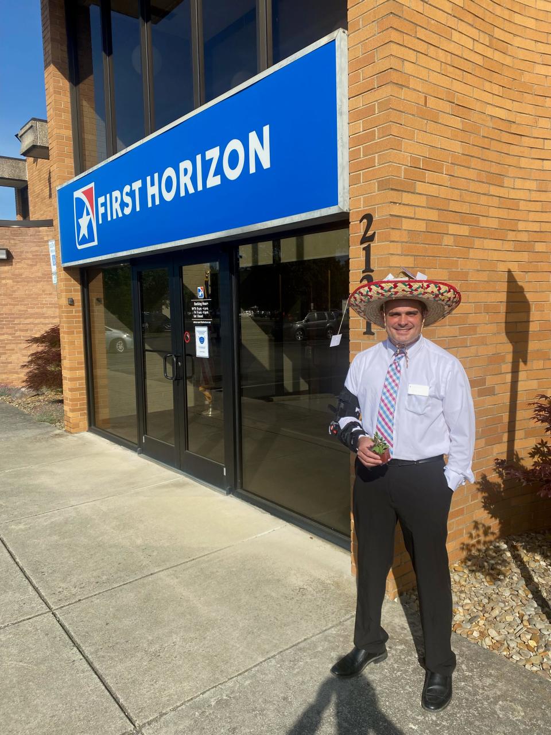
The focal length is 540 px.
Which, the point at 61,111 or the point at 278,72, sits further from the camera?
the point at 61,111

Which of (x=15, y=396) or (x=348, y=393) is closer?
(x=348, y=393)

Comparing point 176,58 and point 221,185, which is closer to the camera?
point 221,185

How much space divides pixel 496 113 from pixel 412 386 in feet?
7.98

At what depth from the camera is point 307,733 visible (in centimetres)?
233

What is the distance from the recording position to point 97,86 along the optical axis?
272 inches

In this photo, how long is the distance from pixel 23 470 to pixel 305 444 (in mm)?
3430

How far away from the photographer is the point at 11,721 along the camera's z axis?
2439mm

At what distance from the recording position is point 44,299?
12555 millimetres

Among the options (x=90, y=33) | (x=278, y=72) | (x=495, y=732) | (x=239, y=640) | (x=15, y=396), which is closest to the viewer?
(x=495, y=732)

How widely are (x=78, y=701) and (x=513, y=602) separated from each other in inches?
99.7

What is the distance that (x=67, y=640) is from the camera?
303 centimetres

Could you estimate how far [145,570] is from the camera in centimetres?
379

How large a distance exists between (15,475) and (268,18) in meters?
5.14

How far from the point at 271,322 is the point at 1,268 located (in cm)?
966

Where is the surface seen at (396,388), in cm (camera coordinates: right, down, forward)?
(57, 10, 257)

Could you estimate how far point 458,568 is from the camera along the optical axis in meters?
3.76

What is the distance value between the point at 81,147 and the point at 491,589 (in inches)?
279

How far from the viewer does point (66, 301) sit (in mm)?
7836

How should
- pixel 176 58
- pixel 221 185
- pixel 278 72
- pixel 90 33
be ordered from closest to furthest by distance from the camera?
1. pixel 278 72
2. pixel 221 185
3. pixel 176 58
4. pixel 90 33

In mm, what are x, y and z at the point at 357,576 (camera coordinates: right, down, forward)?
(409, 1045, 2719)

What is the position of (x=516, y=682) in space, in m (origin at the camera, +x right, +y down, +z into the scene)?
(1.17, 1.53, 2.65)

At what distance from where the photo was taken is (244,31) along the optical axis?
462cm
